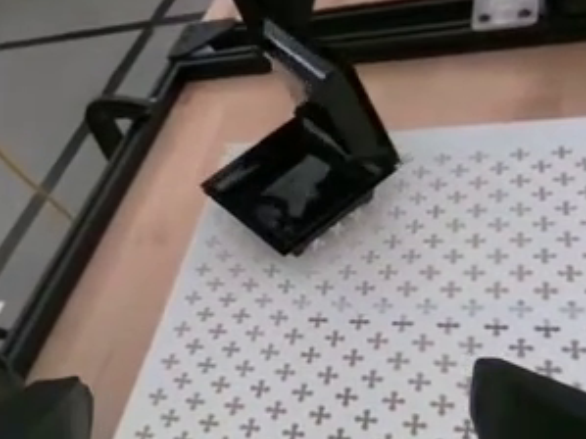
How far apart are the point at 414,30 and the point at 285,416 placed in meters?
0.466

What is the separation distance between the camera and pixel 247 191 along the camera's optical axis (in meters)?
0.284

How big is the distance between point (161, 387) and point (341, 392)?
0.234 feet

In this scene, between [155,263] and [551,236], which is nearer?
[551,236]

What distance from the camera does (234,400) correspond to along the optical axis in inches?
9.15

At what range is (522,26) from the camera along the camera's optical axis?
56.1 centimetres

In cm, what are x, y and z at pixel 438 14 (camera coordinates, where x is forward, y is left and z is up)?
(62.1, -13.1, 18.7)

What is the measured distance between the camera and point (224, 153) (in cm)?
56.3

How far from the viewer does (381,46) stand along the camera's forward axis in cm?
59.9

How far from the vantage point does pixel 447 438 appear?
20.5 centimetres

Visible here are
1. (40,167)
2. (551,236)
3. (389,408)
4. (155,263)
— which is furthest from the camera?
(40,167)

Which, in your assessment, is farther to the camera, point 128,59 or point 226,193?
point 128,59

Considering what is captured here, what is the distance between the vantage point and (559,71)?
537mm

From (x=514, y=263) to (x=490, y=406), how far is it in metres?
0.156

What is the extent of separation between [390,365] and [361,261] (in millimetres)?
51

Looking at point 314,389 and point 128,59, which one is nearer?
point 314,389

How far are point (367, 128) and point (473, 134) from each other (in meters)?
0.061

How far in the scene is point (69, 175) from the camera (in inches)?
88.03

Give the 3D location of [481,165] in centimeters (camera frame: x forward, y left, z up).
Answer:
(28.8, -8.0, 2.3)

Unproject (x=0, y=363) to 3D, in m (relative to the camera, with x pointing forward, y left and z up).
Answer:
(0.332, 0.163, -0.080)

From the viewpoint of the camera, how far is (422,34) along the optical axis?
590 mm

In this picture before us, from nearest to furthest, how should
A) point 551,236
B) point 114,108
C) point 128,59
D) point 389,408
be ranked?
1. point 389,408
2. point 551,236
3. point 114,108
4. point 128,59

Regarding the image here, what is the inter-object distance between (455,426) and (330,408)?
4.2cm
